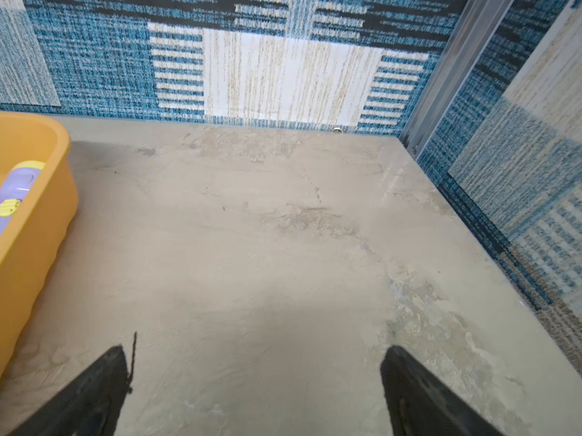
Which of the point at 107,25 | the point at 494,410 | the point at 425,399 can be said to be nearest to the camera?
the point at 425,399

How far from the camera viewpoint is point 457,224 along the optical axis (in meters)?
0.332

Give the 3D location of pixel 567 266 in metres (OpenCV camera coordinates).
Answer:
(0.271, 0.045, 0.305)

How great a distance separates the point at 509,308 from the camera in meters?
0.267

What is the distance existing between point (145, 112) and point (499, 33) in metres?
0.488

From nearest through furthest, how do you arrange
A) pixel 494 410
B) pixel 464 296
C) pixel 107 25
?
pixel 494 410, pixel 464 296, pixel 107 25

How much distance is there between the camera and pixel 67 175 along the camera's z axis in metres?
0.192

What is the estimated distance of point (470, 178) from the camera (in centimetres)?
40.4

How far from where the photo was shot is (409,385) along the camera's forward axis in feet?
0.286

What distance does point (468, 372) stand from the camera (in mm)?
216

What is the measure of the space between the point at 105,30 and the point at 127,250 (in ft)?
0.936

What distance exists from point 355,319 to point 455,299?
10.2cm

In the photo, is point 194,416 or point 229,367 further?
point 229,367

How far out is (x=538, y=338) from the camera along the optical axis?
0.252 meters

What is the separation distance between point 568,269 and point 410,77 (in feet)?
0.962

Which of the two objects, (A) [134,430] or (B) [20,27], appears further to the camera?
(B) [20,27]

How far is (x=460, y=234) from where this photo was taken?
32.1 centimetres

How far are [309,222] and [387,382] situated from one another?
19.2cm

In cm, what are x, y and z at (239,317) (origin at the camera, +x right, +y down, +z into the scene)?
(-4.2, 7.1, 20.1)

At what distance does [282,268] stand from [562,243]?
0.289 metres

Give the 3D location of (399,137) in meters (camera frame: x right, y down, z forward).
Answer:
(0.186, -0.134, 0.498)

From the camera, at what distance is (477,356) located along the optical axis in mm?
227

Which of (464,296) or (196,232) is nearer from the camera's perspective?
(196,232)
